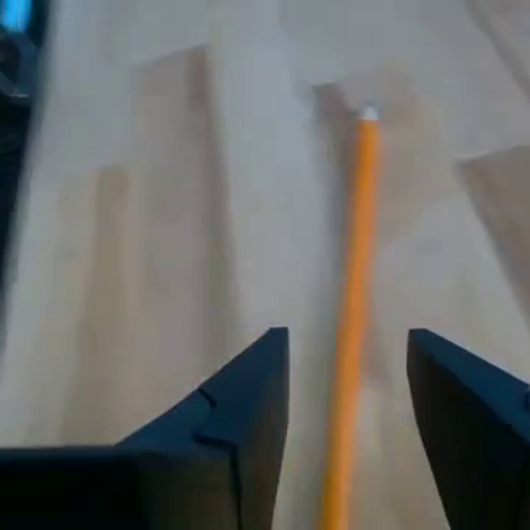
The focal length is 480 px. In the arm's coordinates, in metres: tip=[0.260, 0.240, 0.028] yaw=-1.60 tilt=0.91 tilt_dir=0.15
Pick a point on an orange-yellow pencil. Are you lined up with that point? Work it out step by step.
Orange-yellow pencil: pixel (354, 309)
Going straight down, the gripper lands at: (375, 395)
Error right in the picture ≈ -0.005 m
Error up in the picture ≈ 0.028 m
Picture right, in the arm's axes = (cos(yaw), sin(yaw)) = (cos(-1.60), sin(-1.60)) = (-0.029, -1.000)
Picture up, in the arm's axes = (-sin(yaw), cos(yaw)) = (1.000, -0.029)
Move = error right × picture right + error up × picture up = -0.005 × (-0.029, -1.000) + 0.028 × (1.000, -0.029) = (0.028, 0.004) m
New position = tip + move = (0.260, 0.240) + (0.028, 0.004) = (0.288, 0.244) m
Length of the move = √(0.028² + 0.004²) = 0.028 m
Lined up (within 0.02 m)? 0.028 ≥ 0.02, so no
